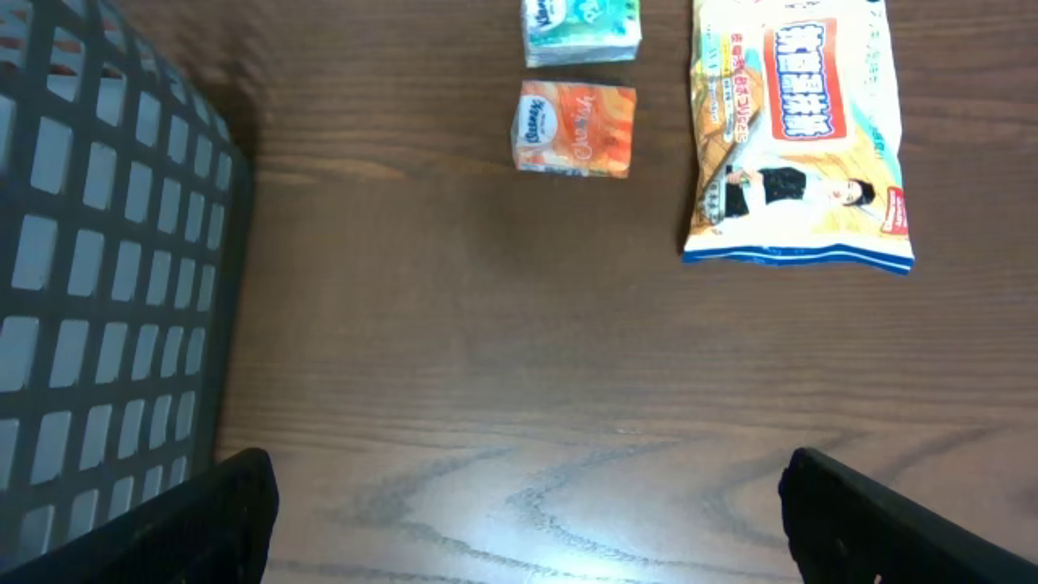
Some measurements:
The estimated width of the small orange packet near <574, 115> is 73 mm.
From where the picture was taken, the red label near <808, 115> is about 311 mm away.
